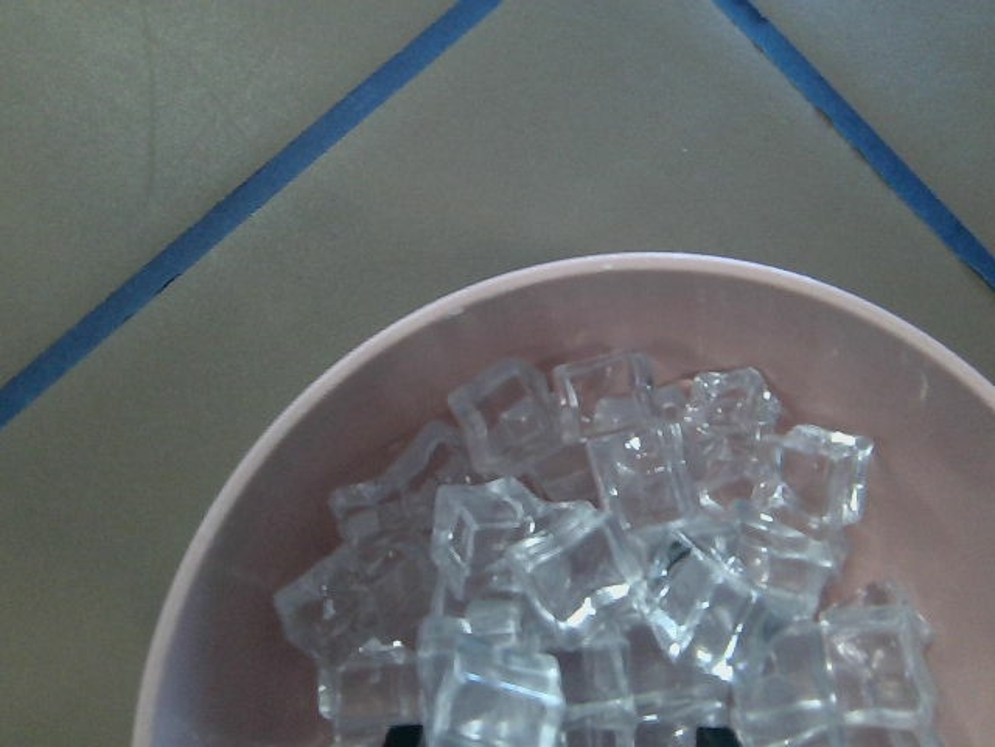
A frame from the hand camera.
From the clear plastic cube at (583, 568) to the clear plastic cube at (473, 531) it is 2.8 cm.
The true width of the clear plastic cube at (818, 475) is 2.6 cm.
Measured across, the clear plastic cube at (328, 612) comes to 2.2 cm.
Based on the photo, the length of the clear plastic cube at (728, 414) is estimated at 3.4 cm.
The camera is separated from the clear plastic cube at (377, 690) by 18.6 cm.
